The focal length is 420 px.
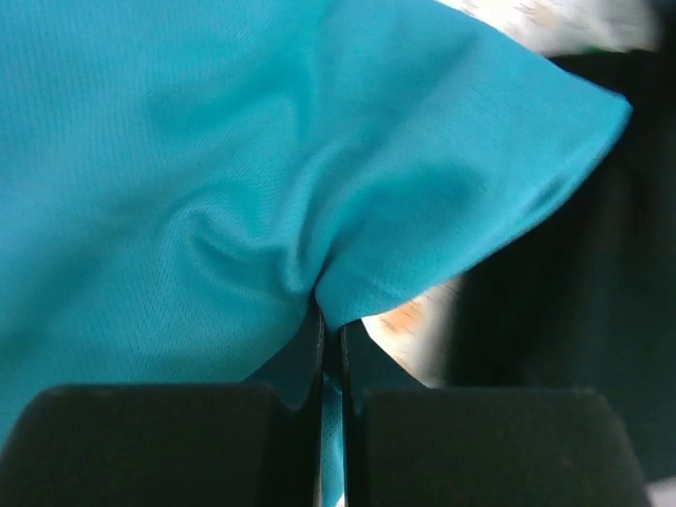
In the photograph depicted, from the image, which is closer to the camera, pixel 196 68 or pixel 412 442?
pixel 412 442

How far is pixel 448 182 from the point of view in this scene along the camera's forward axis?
11.7 centimetres

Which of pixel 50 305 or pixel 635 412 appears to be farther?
pixel 635 412

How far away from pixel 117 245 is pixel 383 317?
0.430 ft

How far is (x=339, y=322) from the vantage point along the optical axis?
12.0cm

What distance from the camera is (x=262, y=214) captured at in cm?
13.0

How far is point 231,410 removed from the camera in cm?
3.3

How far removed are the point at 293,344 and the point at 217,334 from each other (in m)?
0.041

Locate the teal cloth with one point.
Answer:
[264,169]

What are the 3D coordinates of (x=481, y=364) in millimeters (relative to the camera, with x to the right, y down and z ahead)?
(71, 53, 205)

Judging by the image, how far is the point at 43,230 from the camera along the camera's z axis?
123 millimetres

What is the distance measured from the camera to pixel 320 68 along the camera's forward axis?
0.131 meters

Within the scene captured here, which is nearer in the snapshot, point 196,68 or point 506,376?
point 196,68

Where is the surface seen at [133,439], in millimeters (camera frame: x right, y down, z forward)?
(-16, 14, 31)

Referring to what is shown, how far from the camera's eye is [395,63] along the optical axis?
0.128 meters

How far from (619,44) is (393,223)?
8.60 inches

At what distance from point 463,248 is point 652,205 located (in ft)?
0.361

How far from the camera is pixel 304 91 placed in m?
0.132
